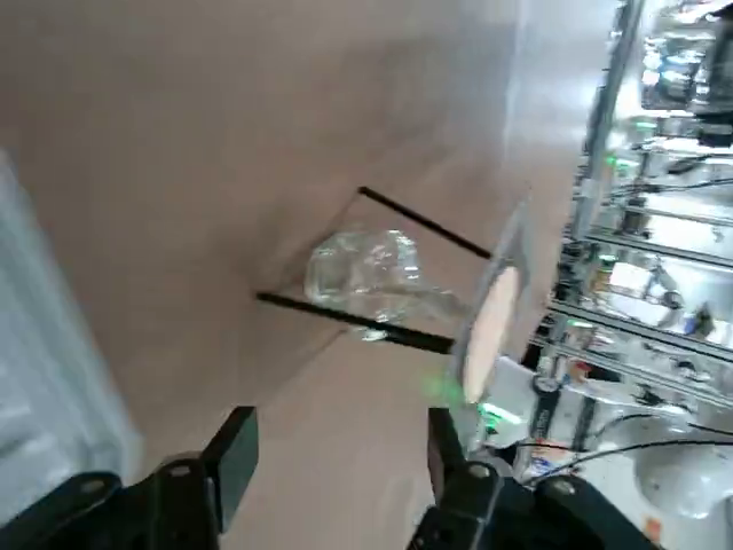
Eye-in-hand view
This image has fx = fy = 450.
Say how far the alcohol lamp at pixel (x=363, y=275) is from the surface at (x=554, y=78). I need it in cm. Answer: Straight line: 65.1 cm.
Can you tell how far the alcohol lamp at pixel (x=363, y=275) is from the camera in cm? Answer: Somewhere near 29.4 cm.
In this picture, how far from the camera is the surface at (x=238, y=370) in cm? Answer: About 27.1 cm from the camera.
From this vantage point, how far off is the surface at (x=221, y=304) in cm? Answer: Its depth is about 24.4 cm.
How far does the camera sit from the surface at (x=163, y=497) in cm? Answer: 9.3 cm.
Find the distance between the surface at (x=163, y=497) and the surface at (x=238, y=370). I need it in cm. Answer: I get 18.1 cm.
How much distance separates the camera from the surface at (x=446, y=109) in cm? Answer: It's about 42.0 cm away.
